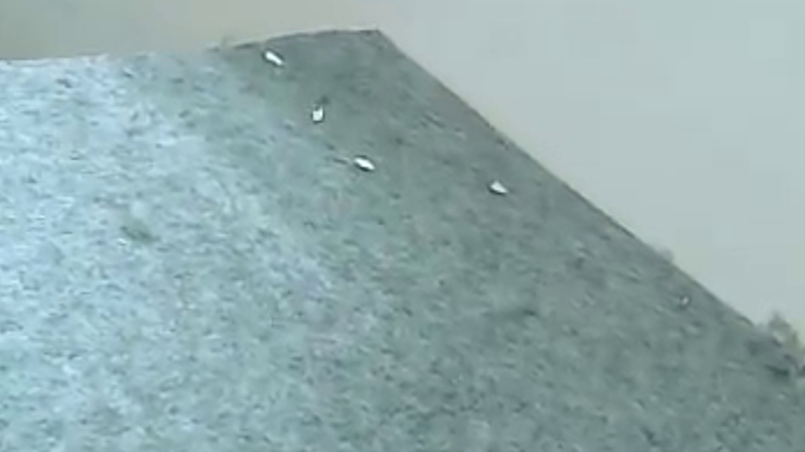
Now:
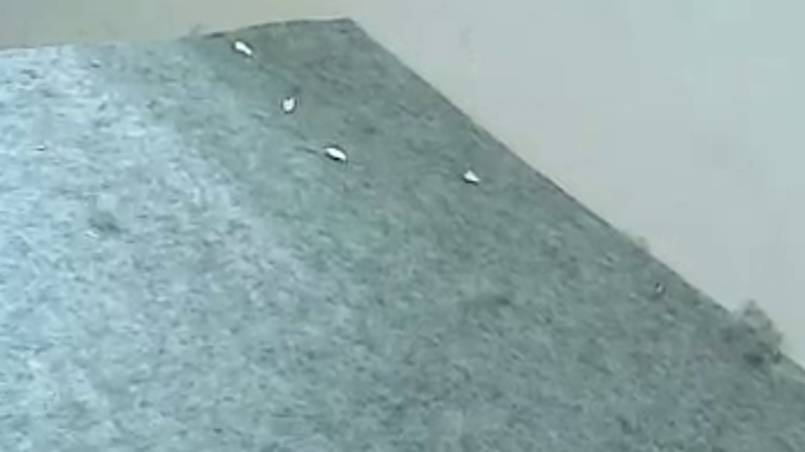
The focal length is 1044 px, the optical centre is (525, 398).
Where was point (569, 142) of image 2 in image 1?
[596, 154]
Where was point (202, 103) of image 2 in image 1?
[233, 112]
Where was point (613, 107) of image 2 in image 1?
[640, 120]
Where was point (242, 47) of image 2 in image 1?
[272, 57]
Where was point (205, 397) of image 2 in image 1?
[235, 404]
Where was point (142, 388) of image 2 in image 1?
[173, 395]
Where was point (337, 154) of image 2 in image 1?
[365, 164]
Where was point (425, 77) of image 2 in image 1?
[453, 88]
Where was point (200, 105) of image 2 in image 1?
[230, 115]
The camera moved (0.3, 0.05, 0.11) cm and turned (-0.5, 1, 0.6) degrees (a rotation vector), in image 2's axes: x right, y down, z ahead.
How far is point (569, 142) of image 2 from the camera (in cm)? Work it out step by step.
In image 1: (596, 154)
Lens distortion: small
Without the rotation = (596, 154) rotated by (0.5, -1, -0.6) degrees = (575, 144)
Disparity in x = 575 - 569 = 6 px, too small to triangulate
Depth by eye ≈ 58.8 cm
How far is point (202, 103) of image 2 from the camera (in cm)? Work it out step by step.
In image 1: (233, 112)
Lens distortion: small
Without the rotation = (233, 112) rotated by (0.5, -1, -0.6) degrees = (209, 104)
Disparity in x = 209 - 202 = 7 px, too small to triangulate
Depth by eye ≈ 52.2 cm
